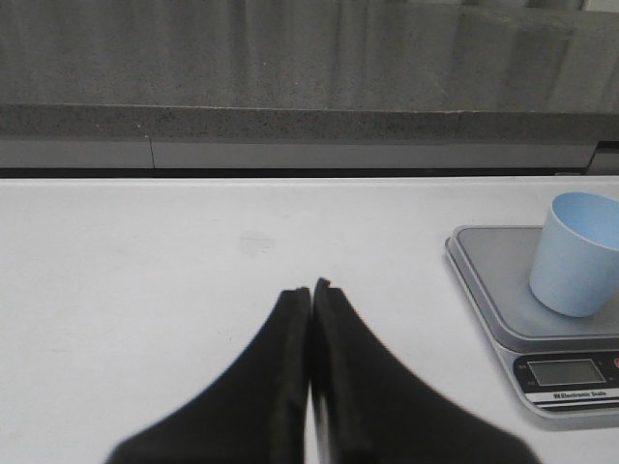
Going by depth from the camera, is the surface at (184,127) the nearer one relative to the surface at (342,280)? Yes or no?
No
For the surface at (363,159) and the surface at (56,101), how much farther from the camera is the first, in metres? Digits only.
0.095
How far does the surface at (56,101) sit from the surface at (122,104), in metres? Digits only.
0.065
